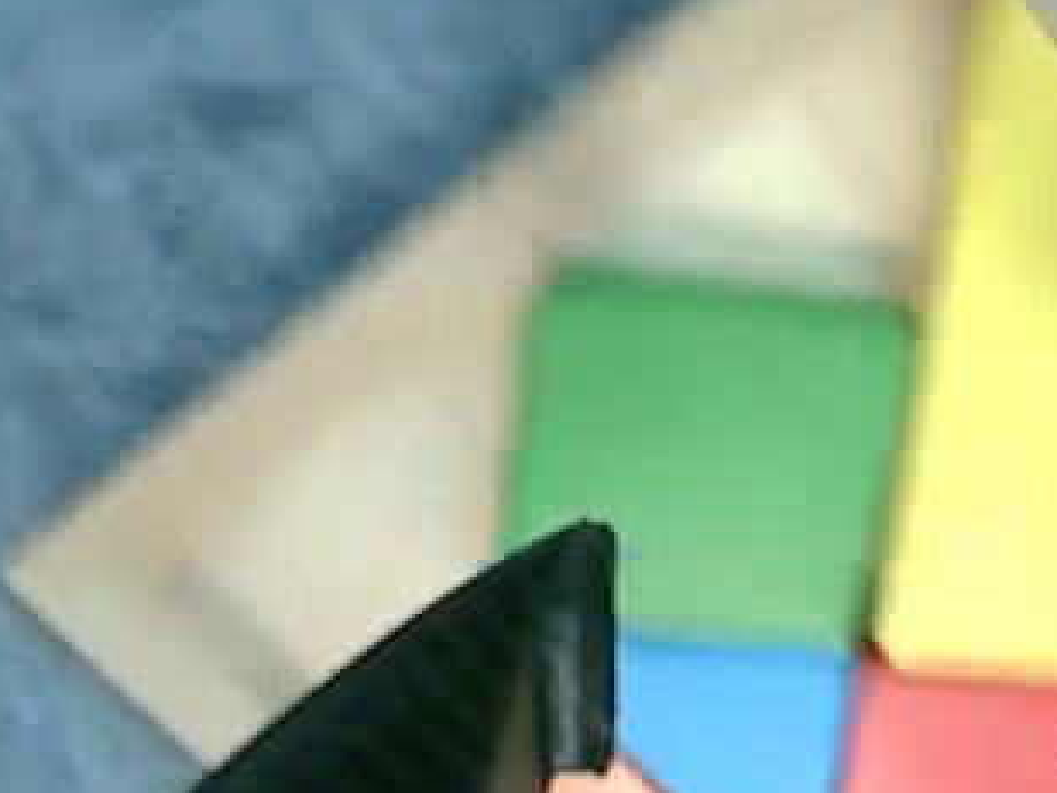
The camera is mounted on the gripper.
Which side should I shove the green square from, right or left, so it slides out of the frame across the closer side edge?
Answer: left
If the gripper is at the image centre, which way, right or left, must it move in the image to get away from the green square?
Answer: left
